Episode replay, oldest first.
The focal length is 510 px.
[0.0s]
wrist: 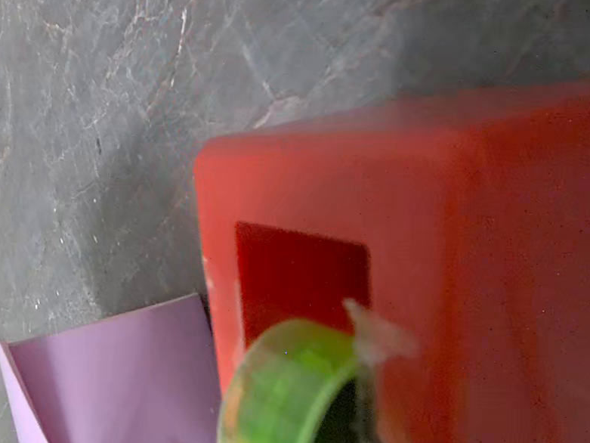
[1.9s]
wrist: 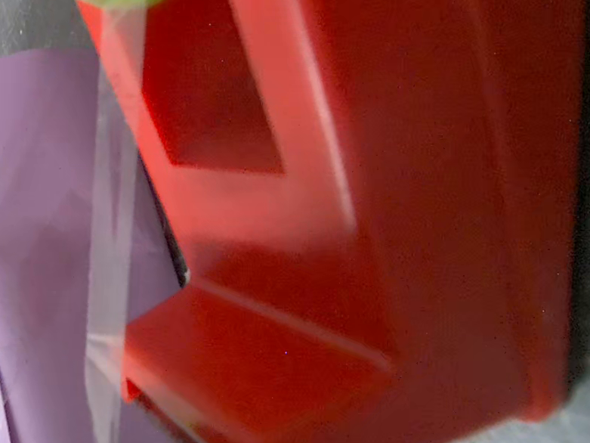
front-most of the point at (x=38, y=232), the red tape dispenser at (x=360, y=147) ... the red tape dispenser at (x=360, y=147)
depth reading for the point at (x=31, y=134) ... 0.157 metres
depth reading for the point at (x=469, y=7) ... 0.073 metres
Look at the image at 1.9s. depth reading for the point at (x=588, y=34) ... 0.100 metres
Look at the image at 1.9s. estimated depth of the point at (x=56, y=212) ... 0.160 metres
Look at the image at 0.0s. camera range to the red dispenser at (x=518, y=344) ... 0.082 metres
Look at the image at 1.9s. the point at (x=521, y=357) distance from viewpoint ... 0.099 metres
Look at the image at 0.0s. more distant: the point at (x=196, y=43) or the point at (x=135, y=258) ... the point at (x=135, y=258)
